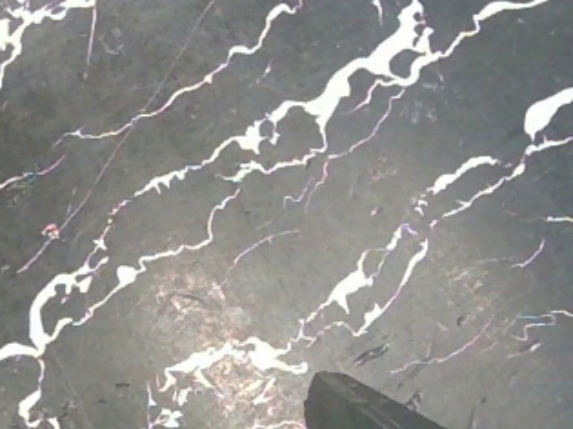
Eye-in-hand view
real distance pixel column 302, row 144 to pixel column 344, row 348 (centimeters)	7.7
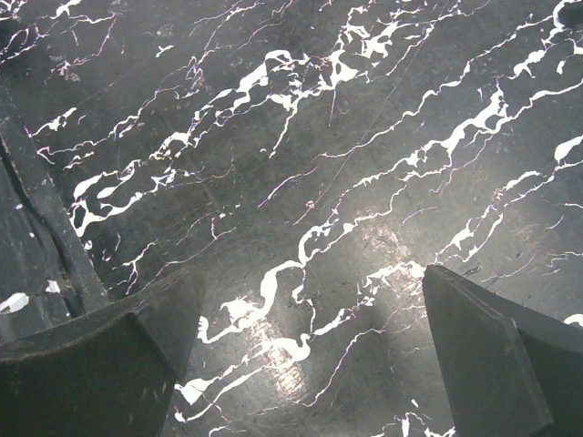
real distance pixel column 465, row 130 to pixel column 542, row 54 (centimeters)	8.6
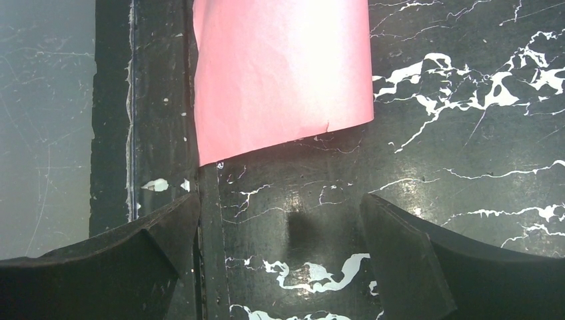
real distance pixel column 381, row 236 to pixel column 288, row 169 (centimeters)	14.1
